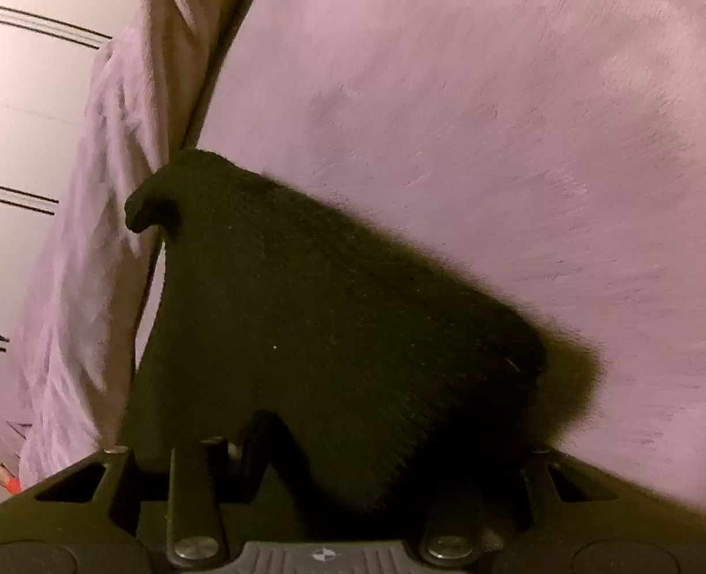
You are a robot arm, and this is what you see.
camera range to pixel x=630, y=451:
8 cm
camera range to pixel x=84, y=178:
41 cm
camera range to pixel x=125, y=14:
145 cm
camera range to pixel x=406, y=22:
18 cm
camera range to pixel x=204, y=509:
6 cm
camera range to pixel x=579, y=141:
11 cm
